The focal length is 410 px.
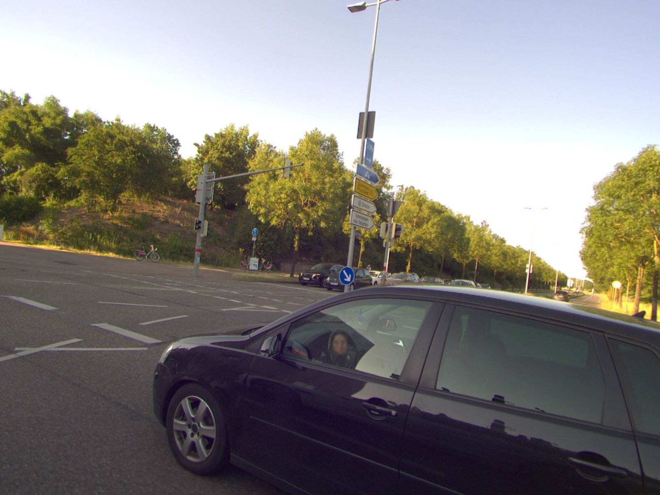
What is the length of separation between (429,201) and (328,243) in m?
13.6

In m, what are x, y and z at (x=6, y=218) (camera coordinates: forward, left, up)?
(34.47, 28.22, 2.39)

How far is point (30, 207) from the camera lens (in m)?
35.2

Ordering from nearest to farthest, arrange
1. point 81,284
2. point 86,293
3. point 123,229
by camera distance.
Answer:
point 86,293 < point 81,284 < point 123,229

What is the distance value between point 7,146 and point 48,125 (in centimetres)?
437

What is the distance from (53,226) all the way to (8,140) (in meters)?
16.3

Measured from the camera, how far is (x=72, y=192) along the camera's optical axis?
132ft

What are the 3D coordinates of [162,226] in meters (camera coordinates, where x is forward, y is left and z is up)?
(36.49, 15.27, 1.82)

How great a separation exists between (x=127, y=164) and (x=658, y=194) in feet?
121

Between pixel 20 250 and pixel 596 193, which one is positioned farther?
pixel 596 193

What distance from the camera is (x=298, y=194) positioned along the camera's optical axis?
27899 mm

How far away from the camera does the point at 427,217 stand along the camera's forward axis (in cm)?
4682

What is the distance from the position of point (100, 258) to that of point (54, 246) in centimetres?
605

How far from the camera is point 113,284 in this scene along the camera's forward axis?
13.1 m

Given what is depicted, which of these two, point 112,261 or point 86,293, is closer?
point 86,293

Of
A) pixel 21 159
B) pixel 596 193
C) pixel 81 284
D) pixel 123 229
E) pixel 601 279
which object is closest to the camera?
pixel 81 284

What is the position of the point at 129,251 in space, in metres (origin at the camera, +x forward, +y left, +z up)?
(29.67, 14.90, -0.29)

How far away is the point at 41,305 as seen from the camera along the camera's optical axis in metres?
7.66

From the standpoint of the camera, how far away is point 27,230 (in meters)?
30.8

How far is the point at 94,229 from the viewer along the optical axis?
31.7m

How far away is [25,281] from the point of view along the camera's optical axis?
10.8 m

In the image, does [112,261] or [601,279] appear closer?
[112,261]

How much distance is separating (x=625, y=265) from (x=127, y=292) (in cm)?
4092
